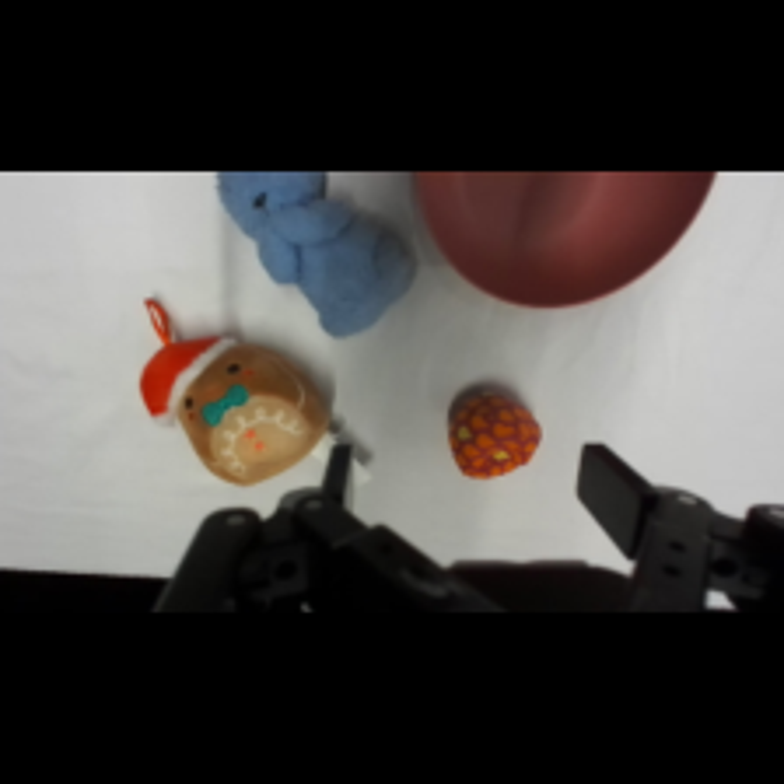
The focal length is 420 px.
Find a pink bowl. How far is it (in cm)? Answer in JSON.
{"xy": [523, 239], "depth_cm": 31.3}
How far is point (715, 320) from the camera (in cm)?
34.0
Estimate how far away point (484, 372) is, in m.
0.356
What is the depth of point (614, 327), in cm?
34.2
